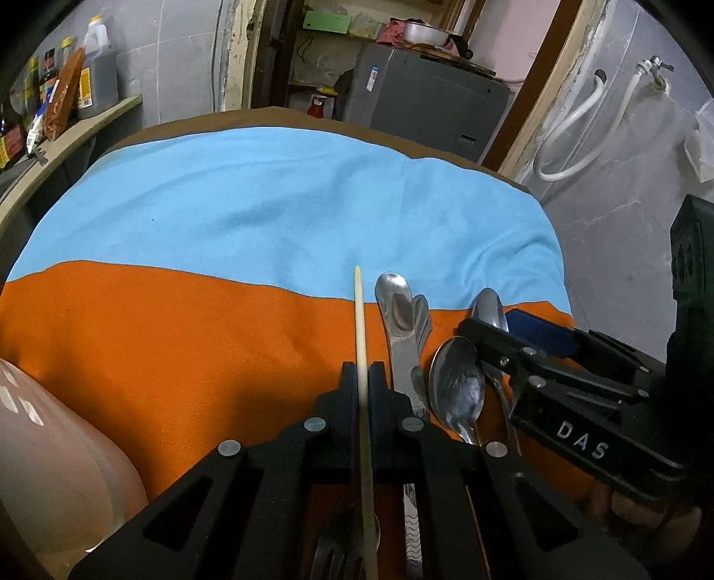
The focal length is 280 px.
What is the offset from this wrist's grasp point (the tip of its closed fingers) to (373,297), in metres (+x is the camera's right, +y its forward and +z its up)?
(0.008, 0.019, 0.037)

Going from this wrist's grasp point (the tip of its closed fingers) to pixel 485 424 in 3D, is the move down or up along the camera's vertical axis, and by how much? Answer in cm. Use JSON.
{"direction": "down", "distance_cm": 3.1}

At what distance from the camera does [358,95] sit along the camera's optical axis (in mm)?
869

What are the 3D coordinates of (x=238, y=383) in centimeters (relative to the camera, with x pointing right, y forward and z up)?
(-5.0, 10.4, -3.5)

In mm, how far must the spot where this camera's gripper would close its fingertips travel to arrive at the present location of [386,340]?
22

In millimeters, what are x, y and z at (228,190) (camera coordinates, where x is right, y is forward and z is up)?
(-82, 150, 70)

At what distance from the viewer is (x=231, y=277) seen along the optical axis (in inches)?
5.09

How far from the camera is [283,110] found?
0.241 metres

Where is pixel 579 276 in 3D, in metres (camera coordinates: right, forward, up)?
(0.547, 0.514, 0.061)

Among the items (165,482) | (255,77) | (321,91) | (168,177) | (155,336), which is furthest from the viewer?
(321,91)

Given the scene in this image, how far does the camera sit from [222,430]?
0.300 feet

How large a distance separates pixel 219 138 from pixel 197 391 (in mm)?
189

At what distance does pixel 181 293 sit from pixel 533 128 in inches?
30.80

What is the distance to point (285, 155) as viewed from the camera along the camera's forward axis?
0.175 meters

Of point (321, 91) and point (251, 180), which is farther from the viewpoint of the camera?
point (321, 91)

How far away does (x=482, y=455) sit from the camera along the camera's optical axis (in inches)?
2.42

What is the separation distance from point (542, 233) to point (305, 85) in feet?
5.669

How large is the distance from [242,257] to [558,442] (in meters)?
0.164

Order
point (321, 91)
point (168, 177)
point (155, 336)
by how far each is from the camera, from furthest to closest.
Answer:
point (321, 91)
point (168, 177)
point (155, 336)

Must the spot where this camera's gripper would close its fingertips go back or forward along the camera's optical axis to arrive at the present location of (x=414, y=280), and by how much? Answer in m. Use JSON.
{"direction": "forward", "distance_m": 0.033}

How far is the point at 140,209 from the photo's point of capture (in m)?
0.126

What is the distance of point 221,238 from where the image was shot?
136 millimetres

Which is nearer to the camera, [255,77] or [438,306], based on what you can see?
[438,306]

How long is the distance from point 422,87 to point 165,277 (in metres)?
0.946

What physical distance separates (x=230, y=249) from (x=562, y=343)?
203 millimetres

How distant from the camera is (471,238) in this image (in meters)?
0.191
